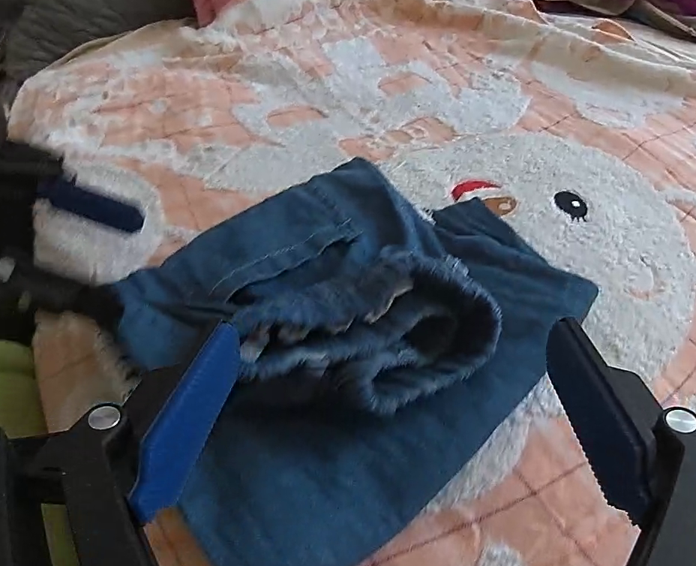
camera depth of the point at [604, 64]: 458 mm.
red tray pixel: No red tray in view.
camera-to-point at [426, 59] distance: 505 mm.
